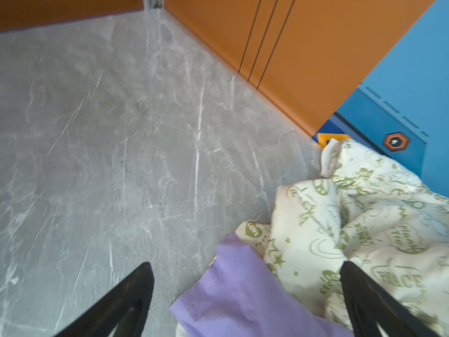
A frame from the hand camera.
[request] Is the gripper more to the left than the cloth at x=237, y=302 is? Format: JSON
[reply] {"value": false}
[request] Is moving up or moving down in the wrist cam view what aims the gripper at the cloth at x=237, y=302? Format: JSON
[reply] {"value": "down"}
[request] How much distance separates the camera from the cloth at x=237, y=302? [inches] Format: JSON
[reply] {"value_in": 9.4}
